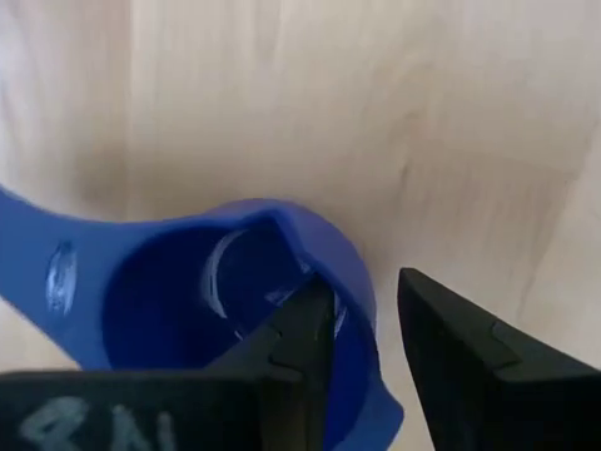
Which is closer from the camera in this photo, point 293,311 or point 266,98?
point 293,311

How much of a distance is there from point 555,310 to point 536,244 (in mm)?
23

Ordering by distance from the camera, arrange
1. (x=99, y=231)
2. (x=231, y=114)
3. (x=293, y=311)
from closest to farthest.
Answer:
(x=293, y=311) → (x=99, y=231) → (x=231, y=114)

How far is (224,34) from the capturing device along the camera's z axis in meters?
0.11

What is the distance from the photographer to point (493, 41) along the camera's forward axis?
101 mm

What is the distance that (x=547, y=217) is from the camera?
11.1 centimetres

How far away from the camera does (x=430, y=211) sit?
117 mm

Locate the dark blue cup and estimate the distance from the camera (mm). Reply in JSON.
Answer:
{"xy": [199, 307], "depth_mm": 131}

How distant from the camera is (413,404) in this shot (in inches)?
5.47

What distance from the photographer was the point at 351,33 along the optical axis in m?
0.11

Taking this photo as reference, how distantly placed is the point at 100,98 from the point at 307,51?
0.07m

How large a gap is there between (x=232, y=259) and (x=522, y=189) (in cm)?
8.9

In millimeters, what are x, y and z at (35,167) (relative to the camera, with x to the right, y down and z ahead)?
(-87, -19, 137)

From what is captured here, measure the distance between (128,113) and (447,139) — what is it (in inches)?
3.73

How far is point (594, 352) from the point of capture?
0.12 metres

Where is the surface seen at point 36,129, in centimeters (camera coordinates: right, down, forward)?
(-8.4, -3.0, 13.2)

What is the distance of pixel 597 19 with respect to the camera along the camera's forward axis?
0.10 metres

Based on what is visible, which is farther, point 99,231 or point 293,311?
point 99,231
